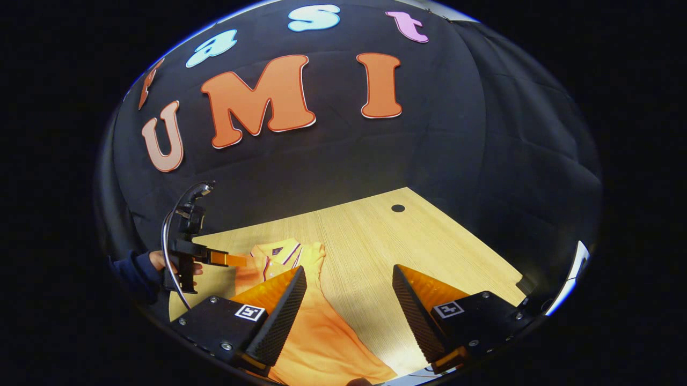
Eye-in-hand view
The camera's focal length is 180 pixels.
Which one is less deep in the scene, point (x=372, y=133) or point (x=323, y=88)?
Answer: point (x=323, y=88)
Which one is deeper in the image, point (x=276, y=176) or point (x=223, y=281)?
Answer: point (x=276, y=176)
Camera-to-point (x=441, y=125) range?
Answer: roughly 58.6 cm
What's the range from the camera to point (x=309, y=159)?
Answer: roughly 56.2 cm
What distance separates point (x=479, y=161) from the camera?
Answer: roughly 73.7 cm
